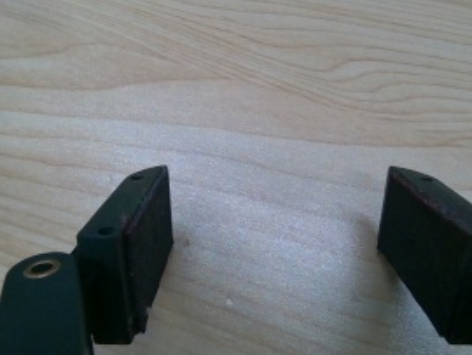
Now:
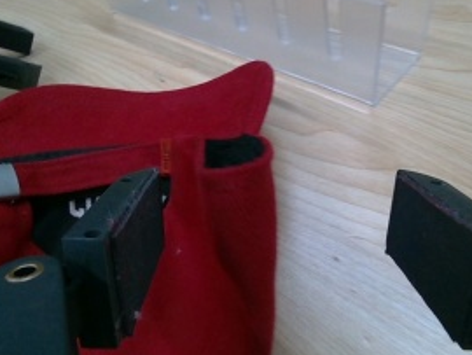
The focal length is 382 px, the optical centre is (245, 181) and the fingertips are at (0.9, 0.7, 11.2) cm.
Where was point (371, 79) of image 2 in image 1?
out of view
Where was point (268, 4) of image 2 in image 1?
out of view
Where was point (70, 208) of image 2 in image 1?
out of view
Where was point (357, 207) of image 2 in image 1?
[4, 112]
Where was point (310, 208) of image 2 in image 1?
out of view
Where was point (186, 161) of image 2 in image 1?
out of view
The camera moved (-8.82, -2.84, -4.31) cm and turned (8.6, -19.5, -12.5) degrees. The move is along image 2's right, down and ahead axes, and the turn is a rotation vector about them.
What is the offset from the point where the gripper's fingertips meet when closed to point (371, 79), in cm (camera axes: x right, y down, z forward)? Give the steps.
Match in image 1: out of view, so can't triangulate
Depth by eye ≈ 22.8 cm
Right of the camera = (x - centre x) · depth / focal length = (371 - 245) · 22.8 / 382 = 7.5 cm
Down from the camera = (y - centre y) · depth / focal length = (79 - 181) · 22.8 / 382 = -6.1 cm
From the fingertips = (right, down, depth) - fingertips = (7.5, -6.1, 22.8) - (0.9, 0.7, 11.2) = (6.6, -6.8, 11.6) cm
Between the fingers? no
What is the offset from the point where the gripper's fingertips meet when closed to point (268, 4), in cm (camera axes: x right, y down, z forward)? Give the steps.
Match in image 1: out of view, so can't triangulate
Depth by eye ≈ 24.3 cm
Right of the camera ≈ 1.4 cm
Down from the camera ≈ -11.4 cm
From the fingertips = (right, down, depth) - fingertips = (1.4, -11.4, 24.3) - (0.9, 0.7, 11.2) = (0.5, -12.1, 13.1) cm
Between the fingers? no
